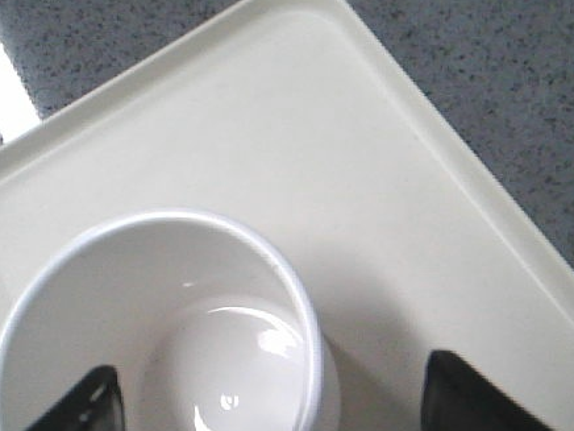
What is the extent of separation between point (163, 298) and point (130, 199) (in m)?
0.068

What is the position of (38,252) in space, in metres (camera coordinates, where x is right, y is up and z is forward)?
(-0.114, -0.017, 0.296)

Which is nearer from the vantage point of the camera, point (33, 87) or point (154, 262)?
point (154, 262)

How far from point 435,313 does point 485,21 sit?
13.9cm

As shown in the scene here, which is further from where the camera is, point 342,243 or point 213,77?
point 213,77

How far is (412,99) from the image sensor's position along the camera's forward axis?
279 mm

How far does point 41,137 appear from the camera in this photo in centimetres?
31.0

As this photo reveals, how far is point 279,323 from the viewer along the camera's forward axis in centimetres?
26.1

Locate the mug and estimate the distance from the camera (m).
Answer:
[220, 378], 0.255 m

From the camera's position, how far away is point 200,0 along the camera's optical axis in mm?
338

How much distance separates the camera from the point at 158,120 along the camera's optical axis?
31.1cm

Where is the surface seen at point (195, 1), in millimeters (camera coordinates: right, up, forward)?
(-47, 110, 338)

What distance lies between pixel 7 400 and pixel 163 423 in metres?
0.080

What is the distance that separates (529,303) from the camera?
246mm

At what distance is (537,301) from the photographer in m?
0.246

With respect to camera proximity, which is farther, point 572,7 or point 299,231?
point 572,7

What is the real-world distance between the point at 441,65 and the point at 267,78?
0.261 feet

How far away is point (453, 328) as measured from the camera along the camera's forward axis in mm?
249
